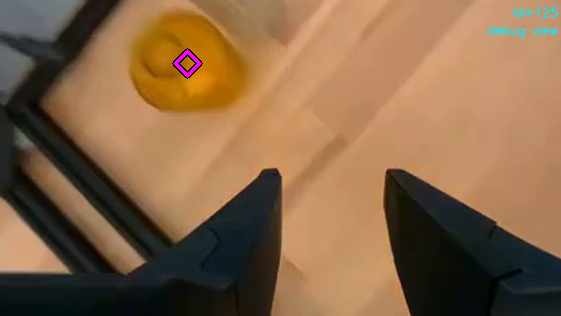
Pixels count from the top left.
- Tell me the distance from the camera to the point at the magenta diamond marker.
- 287 millimeters.
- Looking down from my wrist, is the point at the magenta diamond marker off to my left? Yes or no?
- Yes.
